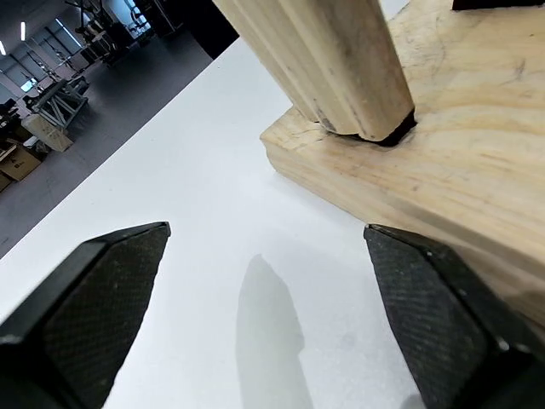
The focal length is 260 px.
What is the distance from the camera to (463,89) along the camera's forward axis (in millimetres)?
96

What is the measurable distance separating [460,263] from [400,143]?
53mm

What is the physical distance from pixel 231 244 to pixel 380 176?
0.317 ft

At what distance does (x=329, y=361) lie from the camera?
0.327 ft

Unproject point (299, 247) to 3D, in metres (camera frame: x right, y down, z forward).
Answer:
(0.014, 0.016, 0.136)

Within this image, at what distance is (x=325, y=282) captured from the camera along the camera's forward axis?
0.12m

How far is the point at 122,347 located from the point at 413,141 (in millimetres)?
115

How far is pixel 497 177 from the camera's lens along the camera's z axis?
72mm

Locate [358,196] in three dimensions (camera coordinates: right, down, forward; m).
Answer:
(0.037, -0.009, 0.109)

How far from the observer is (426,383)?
61 millimetres

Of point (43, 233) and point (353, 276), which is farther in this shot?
point (43, 233)

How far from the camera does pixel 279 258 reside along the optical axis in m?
0.14

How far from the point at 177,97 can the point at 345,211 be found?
30.8 centimetres

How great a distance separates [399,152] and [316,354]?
8.4 cm

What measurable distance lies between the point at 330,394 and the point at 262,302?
0.155 ft

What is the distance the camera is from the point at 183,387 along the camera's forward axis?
0.383ft

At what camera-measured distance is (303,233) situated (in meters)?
0.14

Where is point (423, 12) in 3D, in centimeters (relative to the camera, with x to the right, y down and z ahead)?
(8.6, -11.7, 14.5)

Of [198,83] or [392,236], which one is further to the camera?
[198,83]

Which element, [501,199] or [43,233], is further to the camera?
[43,233]

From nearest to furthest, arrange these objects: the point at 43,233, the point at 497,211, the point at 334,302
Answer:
the point at 497,211 < the point at 334,302 < the point at 43,233

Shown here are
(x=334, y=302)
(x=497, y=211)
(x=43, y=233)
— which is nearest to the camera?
(x=497, y=211)

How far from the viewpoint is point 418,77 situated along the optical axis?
114 mm
